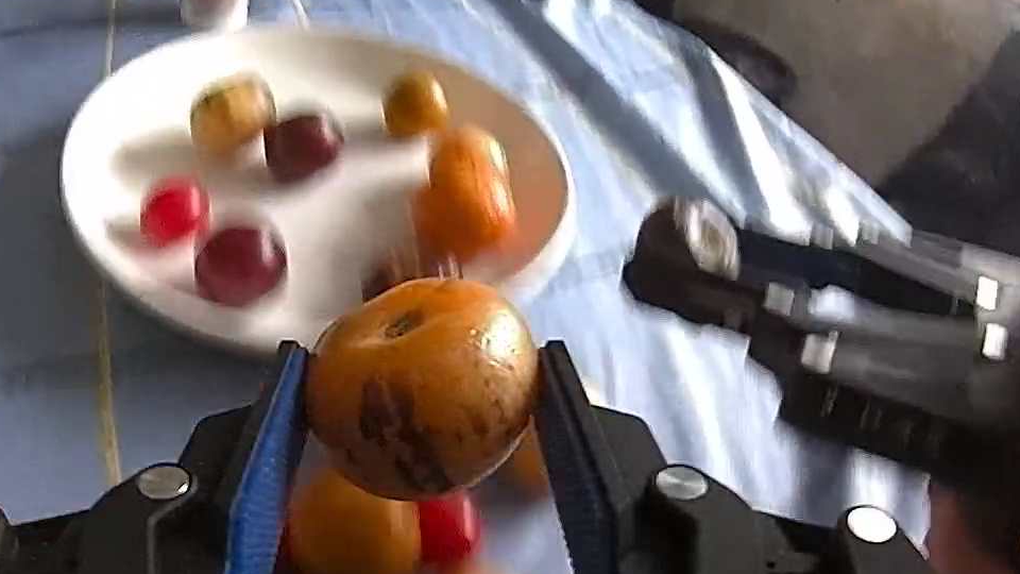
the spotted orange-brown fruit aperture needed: 0.042 meters
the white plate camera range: 0.284 meters
